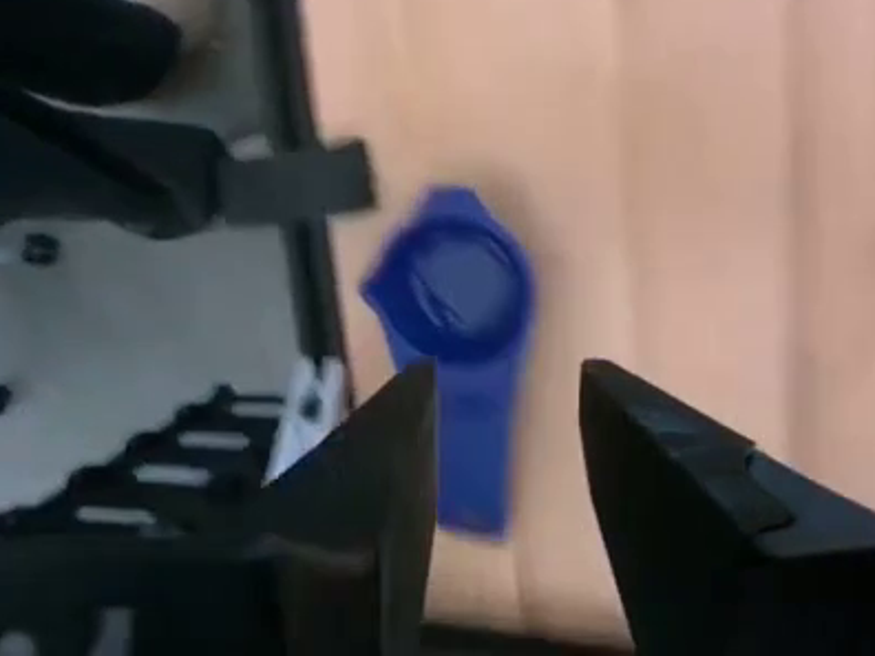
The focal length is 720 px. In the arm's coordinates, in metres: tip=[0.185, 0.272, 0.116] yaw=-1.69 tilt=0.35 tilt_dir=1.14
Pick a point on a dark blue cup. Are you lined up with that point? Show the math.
Dark blue cup: at (454, 303)
Where the gripper would land: (617, 224)
Error right in the picture ≈ -0.050 m
Error up in the picture ≈ -0.028 m
Picture right, in the arm's axes = (cos(yaw), sin(yaw)) = (cos(-1.69), sin(-1.69)) = (-0.119, -0.993)
Picture up, in the arm's axes = (-sin(yaw), cos(yaw)) = (0.993, -0.119)
Move = error right · picture right + error up · picture up = -0.050 · (-0.119, -0.993) + (-0.028) · (0.993, -0.119) = (-0.022, 0.053) m
New position = tip + move = (0.185, 0.272) + (-0.022, 0.053) = (0.163, 0.325) m
Distance to move = √((-0.022)² + 0.053²) = 0.057 m
Lined up (within 0.02 m)? 0.057 ≥ 0.02, so no
